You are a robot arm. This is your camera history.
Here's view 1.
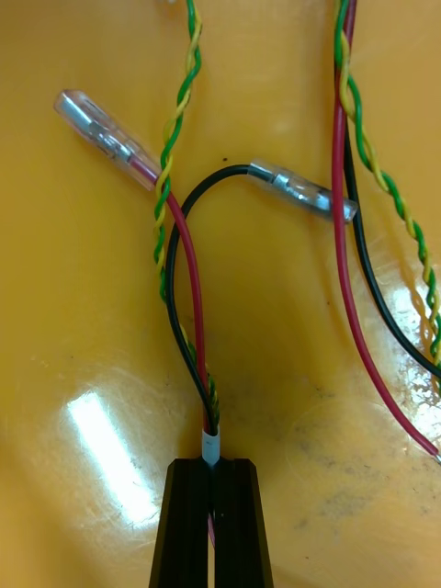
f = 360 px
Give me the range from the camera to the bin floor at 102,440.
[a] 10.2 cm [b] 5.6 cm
a
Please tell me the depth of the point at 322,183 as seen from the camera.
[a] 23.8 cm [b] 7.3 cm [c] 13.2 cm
b
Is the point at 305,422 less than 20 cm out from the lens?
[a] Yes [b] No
a
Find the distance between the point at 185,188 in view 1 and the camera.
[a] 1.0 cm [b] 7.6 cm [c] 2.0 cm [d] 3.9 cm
b
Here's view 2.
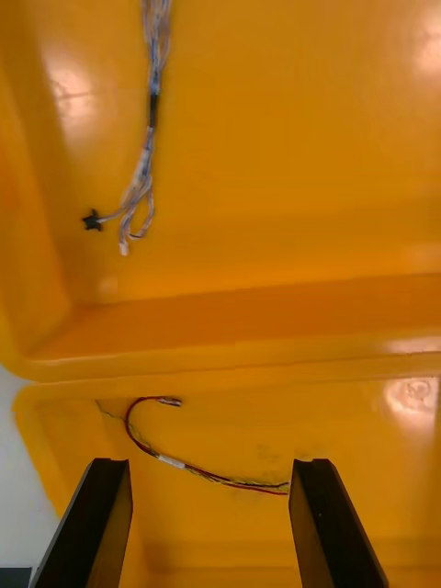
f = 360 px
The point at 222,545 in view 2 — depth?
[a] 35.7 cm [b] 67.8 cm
a
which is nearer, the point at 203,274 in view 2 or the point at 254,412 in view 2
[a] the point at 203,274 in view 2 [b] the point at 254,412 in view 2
a
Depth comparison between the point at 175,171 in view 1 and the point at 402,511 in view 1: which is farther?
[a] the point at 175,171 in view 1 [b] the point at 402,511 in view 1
b
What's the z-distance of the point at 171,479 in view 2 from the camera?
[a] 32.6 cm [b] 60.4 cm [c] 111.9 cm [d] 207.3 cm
a
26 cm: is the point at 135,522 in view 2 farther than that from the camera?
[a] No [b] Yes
b
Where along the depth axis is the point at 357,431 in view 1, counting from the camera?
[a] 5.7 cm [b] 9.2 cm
b
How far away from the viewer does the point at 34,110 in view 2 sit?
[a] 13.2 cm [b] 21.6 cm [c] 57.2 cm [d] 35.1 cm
b
